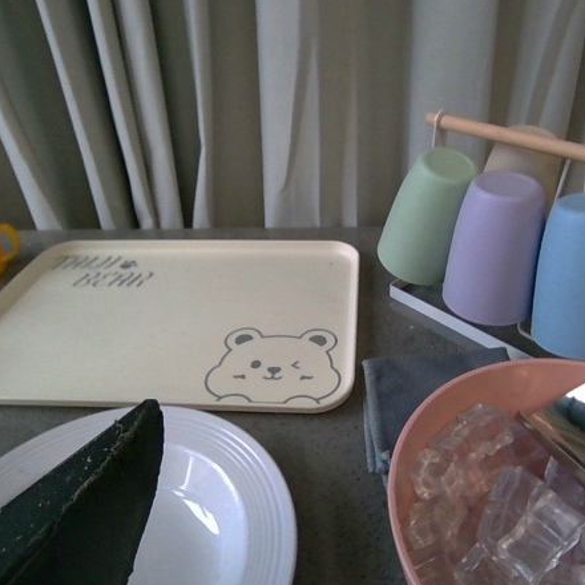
Operator: How far does the hand have to reach forward to get level with the tray at (213,325)?
Robot: 36 cm
Operator: Compared with the jaws, is the tray at (213,325) on the left or the right?
Robot: left
